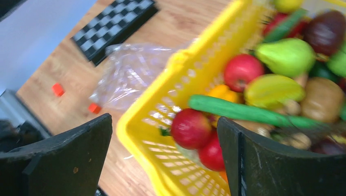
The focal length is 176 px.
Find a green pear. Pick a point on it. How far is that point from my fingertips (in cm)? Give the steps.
Where the fingertips would meet: at (164, 118), depth ≈ 14.9 cm
Green pear: at (287, 55), depth ≈ 30.4 cm
Forward = object depth - fingertip depth = 30.4 - 14.9 = 15.5 cm
Right of the fingertips ≈ 21.0 cm
Down from the fingertips ≈ -9.1 cm
Straight-line distance = √(forward² + right² + down²) = √(15.5² + 21.0² + (-9.1)²) = 27.6 cm
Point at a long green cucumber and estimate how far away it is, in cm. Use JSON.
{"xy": [244, 112], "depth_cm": 28.9}
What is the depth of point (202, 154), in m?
0.315
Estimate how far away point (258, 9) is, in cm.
32.8
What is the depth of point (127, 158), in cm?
48.0
